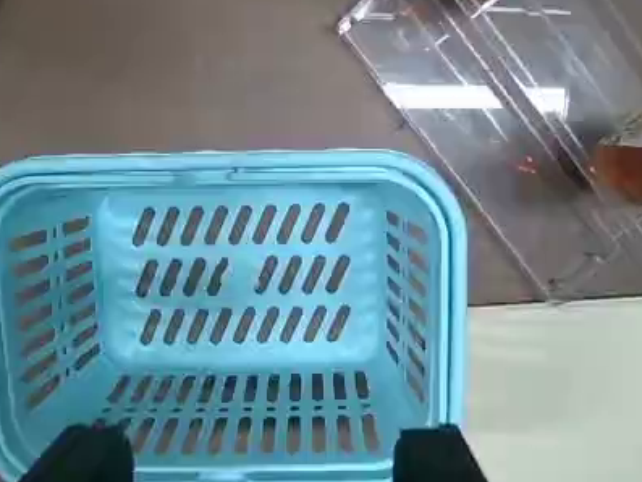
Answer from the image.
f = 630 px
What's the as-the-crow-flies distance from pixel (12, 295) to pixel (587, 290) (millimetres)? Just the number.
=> 485
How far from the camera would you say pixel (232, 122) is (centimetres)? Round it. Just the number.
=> 55
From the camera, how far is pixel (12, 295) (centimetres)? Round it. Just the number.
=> 42
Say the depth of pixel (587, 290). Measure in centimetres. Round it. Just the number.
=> 58
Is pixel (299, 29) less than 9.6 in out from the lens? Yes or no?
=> no
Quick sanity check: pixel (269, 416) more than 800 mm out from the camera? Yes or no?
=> no
